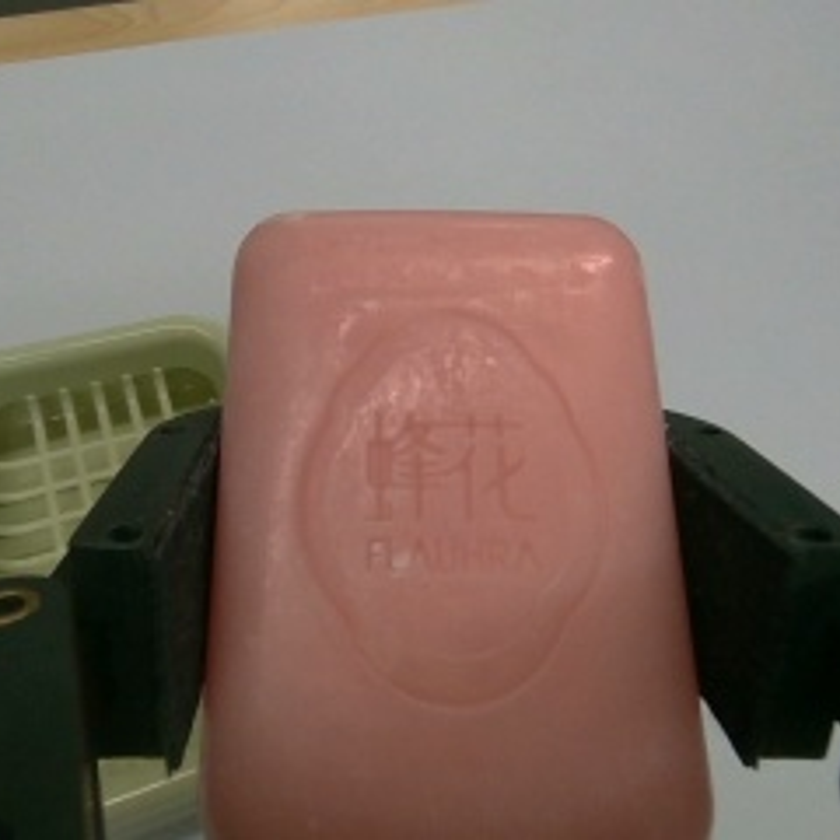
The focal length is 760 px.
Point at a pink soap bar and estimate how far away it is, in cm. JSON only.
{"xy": [449, 673], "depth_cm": 7.5}
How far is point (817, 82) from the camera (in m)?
0.386
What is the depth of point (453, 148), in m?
0.322
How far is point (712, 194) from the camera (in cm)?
32.5
